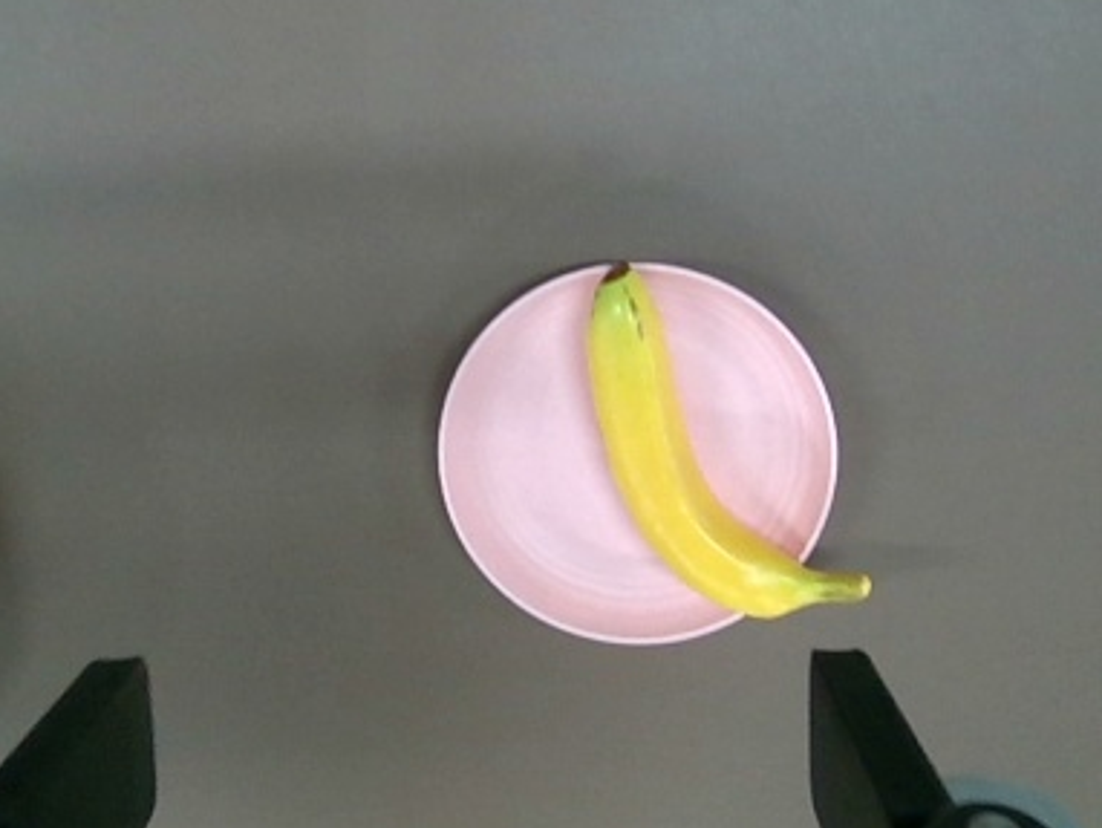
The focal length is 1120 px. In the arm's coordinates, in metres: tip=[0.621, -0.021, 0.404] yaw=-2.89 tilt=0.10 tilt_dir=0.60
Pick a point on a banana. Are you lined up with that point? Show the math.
Banana: pixel (667, 465)
Where the gripper would land: (598, 272)
Offset right in the picture: about 0.035 m
Offset up in the picture: about -0.090 m
Picture right, in the arm's axes = (cos(yaw), sin(yaw)) = (cos(-2.89), sin(-2.89)) = (-0.969, -0.249)
Picture up, in the arm's axes = (-sin(yaw), cos(yaw)) = (0.249, -0.969)
Move = offset right * picture right + offset up * picture up = 0.035 * (-0.969, -0.249) + (-0.090) * (0.249, -0.969) = (-0.056, 0.078) m
Goal = tip + move = (0.621, -0.021) + (-0.056, 0.078) = (0.565, 0.057) m
Distance to move = sqrt((-0.056)^2 + 0.078^2) = 0.096 m
Lined up (within 0.02 m)? 0.096 >= 0.02, so no
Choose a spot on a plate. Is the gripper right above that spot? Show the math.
Plate: pixel (517, 477)
Where the gripper would land: (598, 272)
Offset right in the picture: about -0.041 m
Offset up in the picture: about -0.108 m
Picture right, in the arm's axes = (cos(yaw), sin(yaw)) = (cos(-2.89), sin(-2.89)) = (-0.969, -0.249)
Picture up, in the arm's axes = (-sin(yaw), cos(yaw)) = (0.249, -0.969)
Move = offset right * picture right + offset up * picture up = -0.041 * (-0.969, -0.249) + (-0.108) * (0.249, -0.969) = (0.013, 0.115) m
Goal = tip + move = (0.621, -0.021) + (0.013, 0.115) = (0.634, 0.094) m
Distance to move = sqrt(0.013^2 + 0.115^2) = 0.116 m
Lined up (within 0.02 m)? 0.116 >= 0.02, so no
